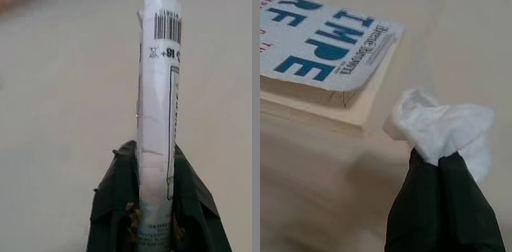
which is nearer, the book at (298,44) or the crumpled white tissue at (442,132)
When the book at (298,44) and the crumpled white tissue at (442,132) are compared by distance to the camera, the closer is the crumpled white tissue.
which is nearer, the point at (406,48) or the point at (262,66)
When the point at (406,48) and the point at (262,66) are compared by distance to the camera, the closer is the point at (262,66).
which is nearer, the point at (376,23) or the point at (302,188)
When the point at (376,23) and the point at (302,188) are compared by distance to the camera, the closer is the point at (302,188).
